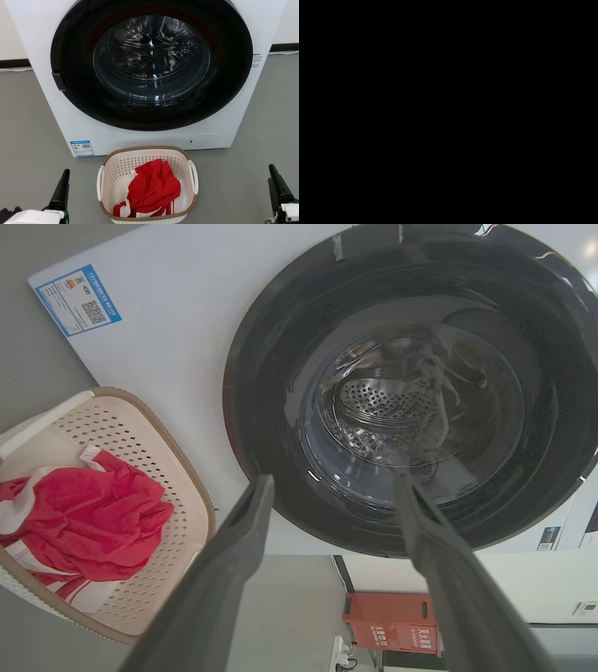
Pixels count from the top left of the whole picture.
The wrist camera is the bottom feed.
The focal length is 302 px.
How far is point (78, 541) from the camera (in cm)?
34.9
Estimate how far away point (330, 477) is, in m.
0.48
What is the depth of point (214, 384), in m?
0.42
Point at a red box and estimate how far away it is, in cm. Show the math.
Pixel: (392, 621)
Edges: (391, 650), (392, 592)
Apparent size = sqrt((392 - 391)**2 + (650 - 592)**2) = 58 px
True size ~ 29.6 cm
Depth = focal length * true size / apparent size = 302 * 29.6 / 58 = 154.1 cm
